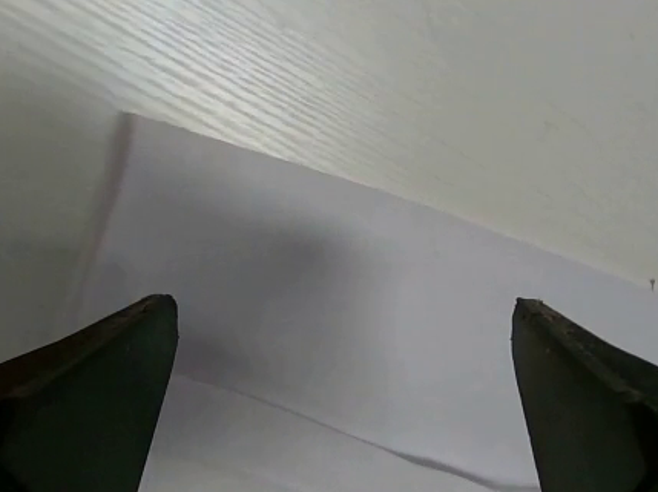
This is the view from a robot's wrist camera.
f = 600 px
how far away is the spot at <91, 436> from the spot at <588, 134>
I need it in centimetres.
22.6 cm
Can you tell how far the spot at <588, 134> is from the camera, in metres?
0.252 m
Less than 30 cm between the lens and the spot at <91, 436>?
Yep
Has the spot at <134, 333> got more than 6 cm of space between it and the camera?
Yep
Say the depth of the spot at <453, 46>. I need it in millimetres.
219 mm
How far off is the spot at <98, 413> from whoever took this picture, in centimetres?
11.1 cm
